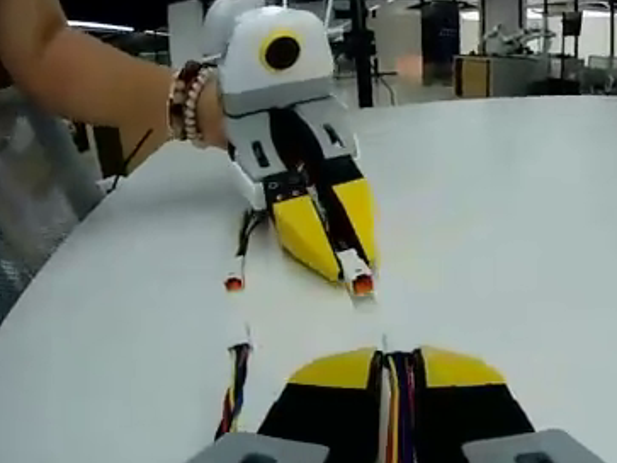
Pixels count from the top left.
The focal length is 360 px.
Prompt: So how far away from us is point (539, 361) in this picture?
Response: Around 112 mm.

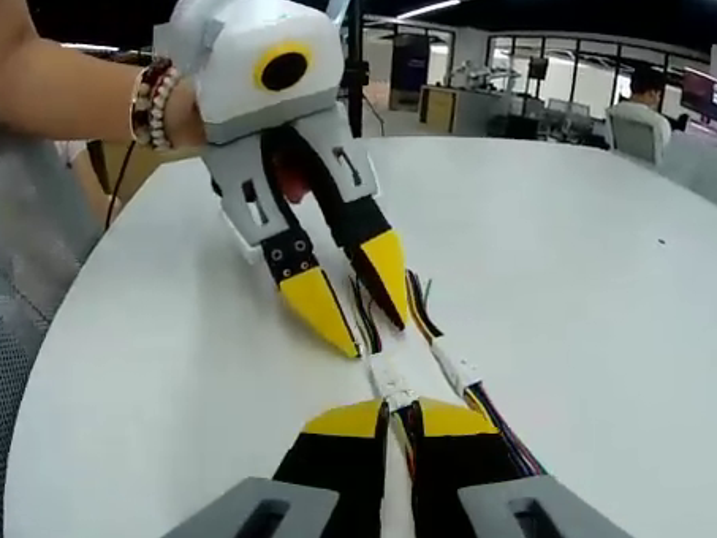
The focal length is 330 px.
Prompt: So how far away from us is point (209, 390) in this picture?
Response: Around 144 mm.

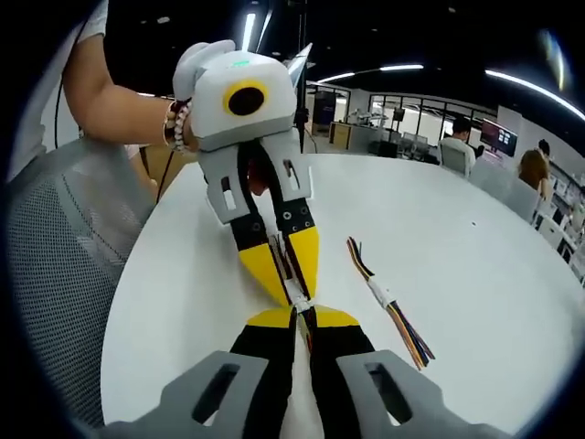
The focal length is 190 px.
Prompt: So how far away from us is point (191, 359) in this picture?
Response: Around 95 mm.

